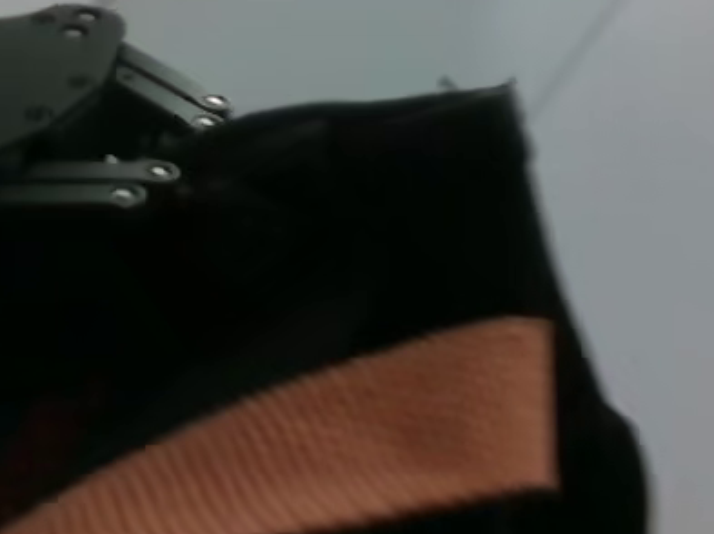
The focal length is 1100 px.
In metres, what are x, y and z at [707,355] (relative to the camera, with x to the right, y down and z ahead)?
(0.178, 0.045, 0.565)

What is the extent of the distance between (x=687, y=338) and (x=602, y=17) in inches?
9.34

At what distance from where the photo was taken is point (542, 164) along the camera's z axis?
0.66 meters

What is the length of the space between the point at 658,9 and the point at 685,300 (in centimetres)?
21.1

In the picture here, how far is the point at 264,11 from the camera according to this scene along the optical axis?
0.80 metres

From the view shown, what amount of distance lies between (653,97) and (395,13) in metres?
0.20

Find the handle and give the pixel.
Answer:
(242,476)

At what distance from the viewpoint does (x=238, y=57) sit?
2.553ft

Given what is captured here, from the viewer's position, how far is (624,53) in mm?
681

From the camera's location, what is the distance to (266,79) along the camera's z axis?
0.76 m

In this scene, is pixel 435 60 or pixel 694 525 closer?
pixel 694 525

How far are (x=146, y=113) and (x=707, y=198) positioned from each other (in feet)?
1.60

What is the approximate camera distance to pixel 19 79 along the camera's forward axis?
0.567 feet

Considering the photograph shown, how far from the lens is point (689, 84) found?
0.66 meters

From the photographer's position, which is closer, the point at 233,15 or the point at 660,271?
the point at 660,271

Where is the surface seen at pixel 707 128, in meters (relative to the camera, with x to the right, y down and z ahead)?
(0.203, -0.081, 0.636)

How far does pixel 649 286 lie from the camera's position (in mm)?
594
